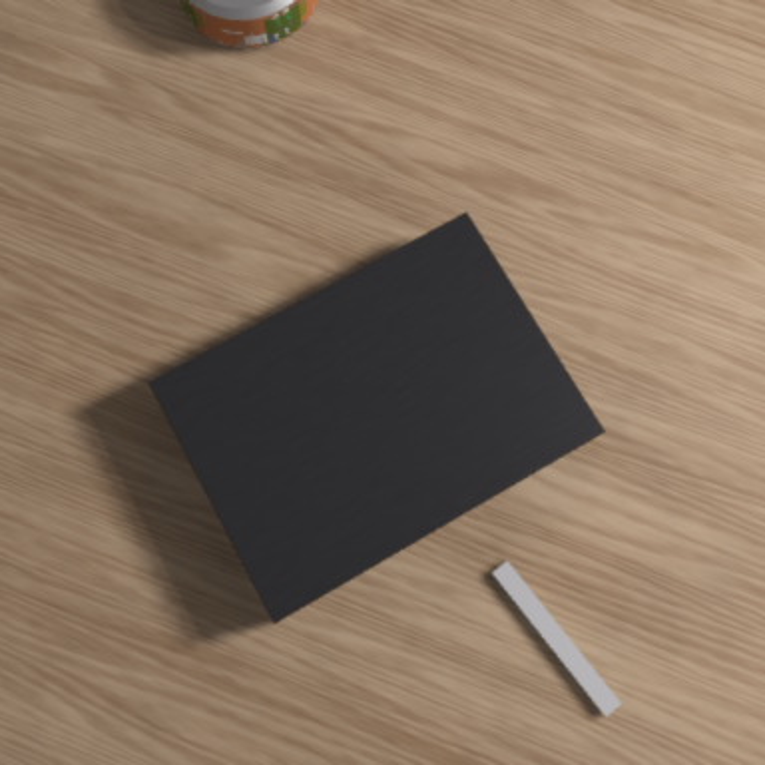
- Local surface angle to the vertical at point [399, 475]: 90 degrees
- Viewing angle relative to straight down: 12 degrees
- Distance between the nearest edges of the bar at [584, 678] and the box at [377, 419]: 3 centimetres
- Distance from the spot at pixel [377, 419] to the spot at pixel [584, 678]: 16 centimetres
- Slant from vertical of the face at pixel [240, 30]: 0 degrees
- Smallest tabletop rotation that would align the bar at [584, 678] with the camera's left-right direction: 52 degrees
